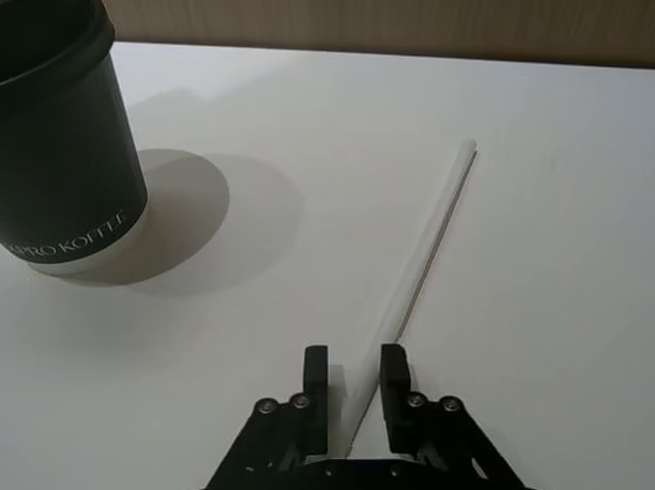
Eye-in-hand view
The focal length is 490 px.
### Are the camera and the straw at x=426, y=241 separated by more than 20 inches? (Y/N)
N

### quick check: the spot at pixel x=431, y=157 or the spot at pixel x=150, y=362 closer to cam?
the spot at pixel x=150, y=362

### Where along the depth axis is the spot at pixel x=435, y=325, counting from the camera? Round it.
approx. 8 inches

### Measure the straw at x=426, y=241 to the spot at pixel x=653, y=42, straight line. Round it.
approx. 8 inches

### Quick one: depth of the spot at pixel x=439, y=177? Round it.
approx. 10 inches

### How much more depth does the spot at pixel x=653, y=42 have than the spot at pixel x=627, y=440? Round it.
approx. 6 inches

